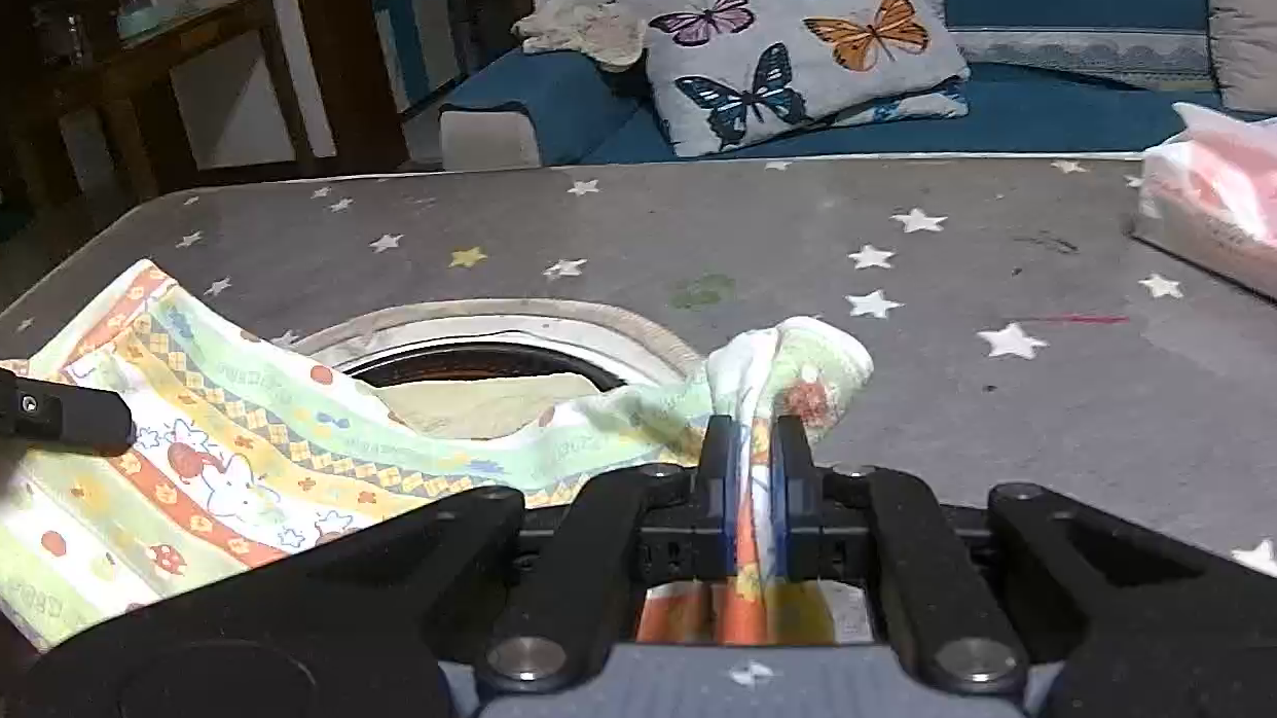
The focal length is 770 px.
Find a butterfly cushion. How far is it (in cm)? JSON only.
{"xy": [804, 23], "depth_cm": 144.3}
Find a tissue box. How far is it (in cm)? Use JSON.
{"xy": [1262, 204], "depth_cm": 32.4}
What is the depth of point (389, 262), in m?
0.46
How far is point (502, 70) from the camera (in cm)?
137.4
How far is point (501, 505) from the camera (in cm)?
8.6
